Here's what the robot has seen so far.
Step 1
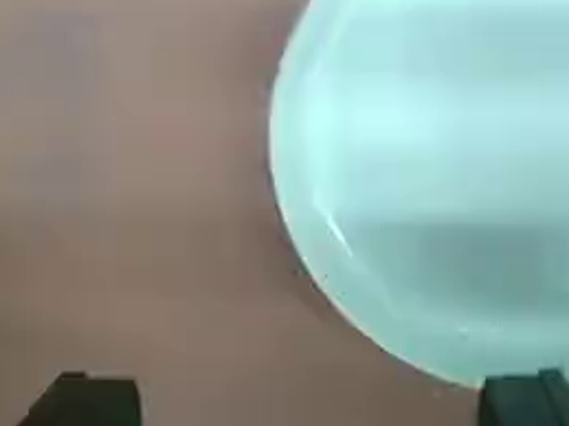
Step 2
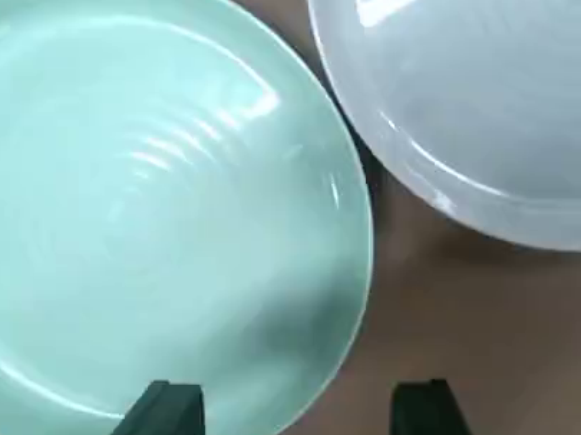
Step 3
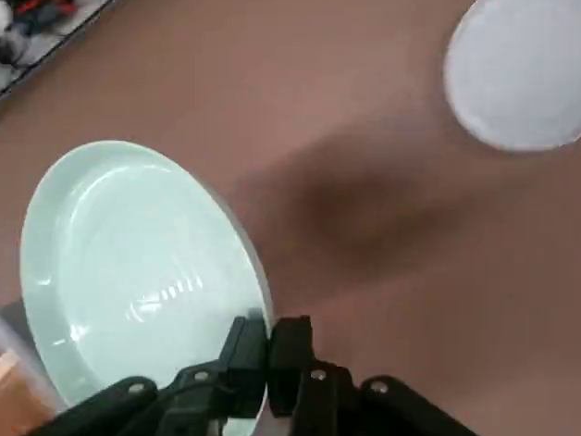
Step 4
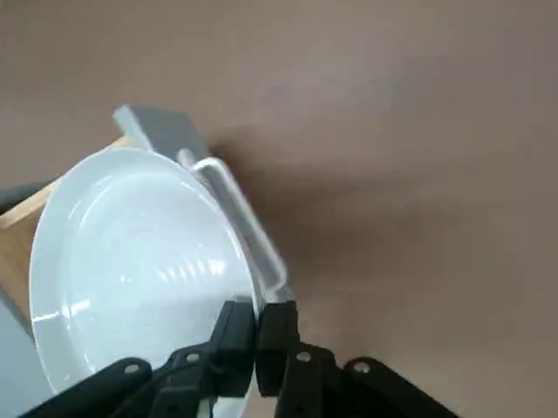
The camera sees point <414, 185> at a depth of 23 inches.
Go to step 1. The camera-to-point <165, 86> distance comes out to 13 inches.
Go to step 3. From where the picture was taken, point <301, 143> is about 19 inches away.
